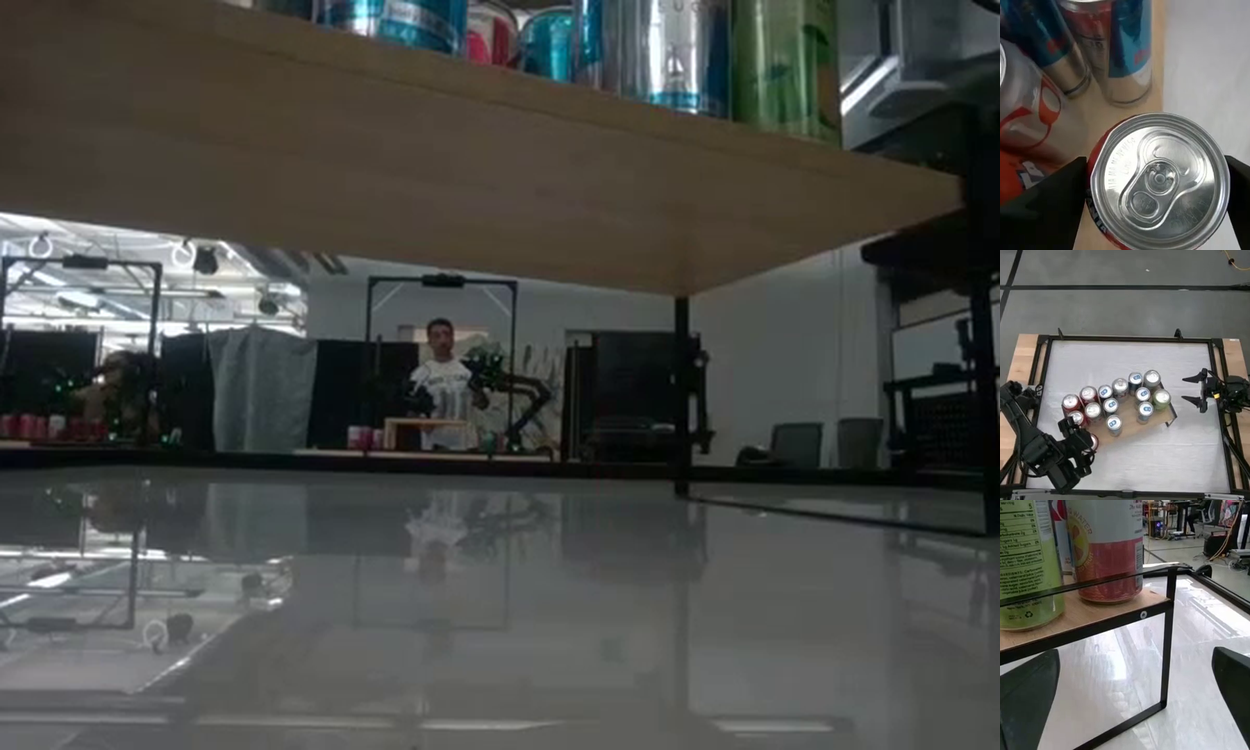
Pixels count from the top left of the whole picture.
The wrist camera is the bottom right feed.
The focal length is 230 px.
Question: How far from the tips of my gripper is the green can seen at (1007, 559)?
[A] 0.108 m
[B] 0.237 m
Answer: A

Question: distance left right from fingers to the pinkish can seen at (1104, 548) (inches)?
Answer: Left 0.7 in

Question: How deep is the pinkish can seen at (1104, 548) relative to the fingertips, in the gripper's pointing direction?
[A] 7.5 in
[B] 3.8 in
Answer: B

